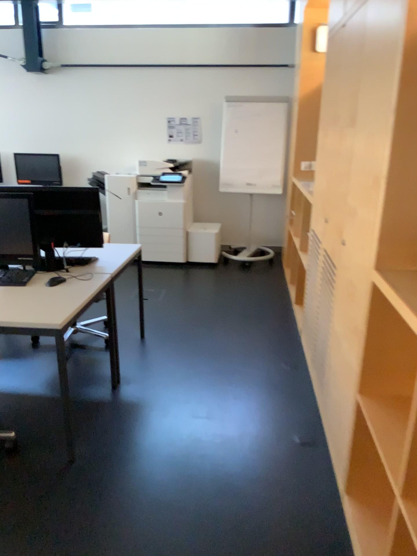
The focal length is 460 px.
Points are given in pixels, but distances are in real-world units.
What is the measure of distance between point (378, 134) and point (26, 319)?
162cm

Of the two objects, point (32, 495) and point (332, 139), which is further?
point (332, 139)

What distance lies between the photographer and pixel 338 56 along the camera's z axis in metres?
2.48

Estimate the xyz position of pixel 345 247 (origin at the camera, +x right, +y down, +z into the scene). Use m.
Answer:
(0.65, -0.12, 2.18)

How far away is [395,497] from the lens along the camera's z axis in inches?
52.4

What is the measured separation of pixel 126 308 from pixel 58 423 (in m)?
1.75

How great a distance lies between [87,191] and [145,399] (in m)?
1.29

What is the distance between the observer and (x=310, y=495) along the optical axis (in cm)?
202

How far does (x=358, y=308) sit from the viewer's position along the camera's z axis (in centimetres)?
195

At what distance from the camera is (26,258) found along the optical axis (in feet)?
8.41

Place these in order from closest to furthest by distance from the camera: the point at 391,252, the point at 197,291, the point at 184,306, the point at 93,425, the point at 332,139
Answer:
1. the point at 391,252
2. the point at 93,425
3. the point at 332,139
4. the point at 184,306
5. the point at 197,291

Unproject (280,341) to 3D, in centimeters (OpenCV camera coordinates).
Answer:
(55, 53, 352)

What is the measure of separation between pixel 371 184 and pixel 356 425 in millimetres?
966

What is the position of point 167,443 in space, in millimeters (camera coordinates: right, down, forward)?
(-206, 872, 2344)

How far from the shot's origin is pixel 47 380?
113 inches

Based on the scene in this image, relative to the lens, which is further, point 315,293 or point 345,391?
point 315,293

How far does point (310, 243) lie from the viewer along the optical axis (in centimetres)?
334

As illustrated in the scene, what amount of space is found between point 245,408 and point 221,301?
1729 mm

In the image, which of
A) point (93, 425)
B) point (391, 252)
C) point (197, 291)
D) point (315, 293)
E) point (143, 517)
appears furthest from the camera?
point (197, 291)

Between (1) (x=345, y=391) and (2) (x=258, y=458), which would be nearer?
(1) (x=345, y=391)

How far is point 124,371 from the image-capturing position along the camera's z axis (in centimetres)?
301

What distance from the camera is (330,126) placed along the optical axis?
2.75 metres

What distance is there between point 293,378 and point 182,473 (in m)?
1.10
